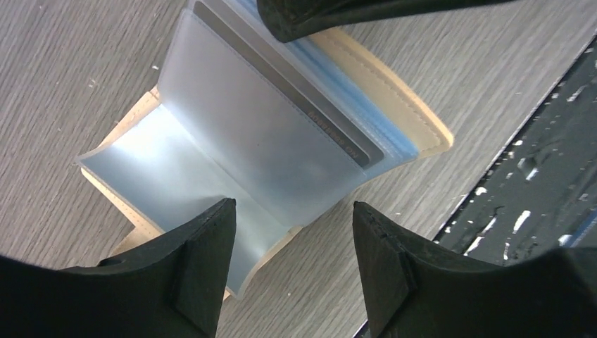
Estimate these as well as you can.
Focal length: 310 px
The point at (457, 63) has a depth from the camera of 15 centimeters.
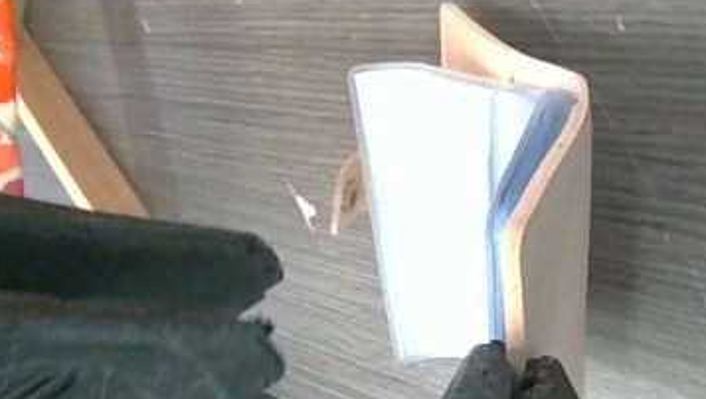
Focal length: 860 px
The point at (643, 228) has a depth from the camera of 23 centimeters.
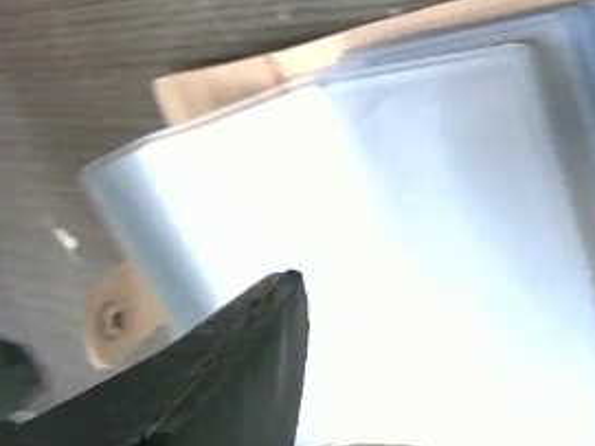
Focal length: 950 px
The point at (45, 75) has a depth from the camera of 31 centimeters.
